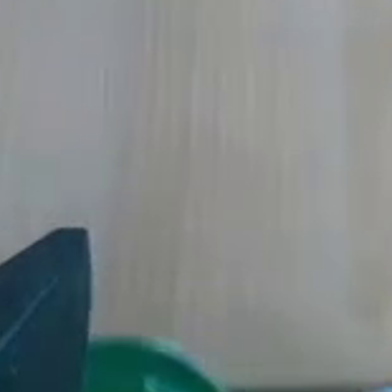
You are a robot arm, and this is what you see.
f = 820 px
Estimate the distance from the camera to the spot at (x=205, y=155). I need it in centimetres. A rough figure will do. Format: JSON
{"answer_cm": 26}
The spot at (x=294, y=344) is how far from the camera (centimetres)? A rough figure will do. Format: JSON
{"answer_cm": 25}
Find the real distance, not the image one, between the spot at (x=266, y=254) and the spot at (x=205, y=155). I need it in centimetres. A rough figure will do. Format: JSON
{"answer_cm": 4}
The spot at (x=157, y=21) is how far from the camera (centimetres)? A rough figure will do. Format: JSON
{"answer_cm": 26}
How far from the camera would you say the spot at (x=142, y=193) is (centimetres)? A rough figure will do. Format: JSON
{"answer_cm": 25}
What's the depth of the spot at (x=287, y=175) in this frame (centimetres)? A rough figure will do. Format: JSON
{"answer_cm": 27}
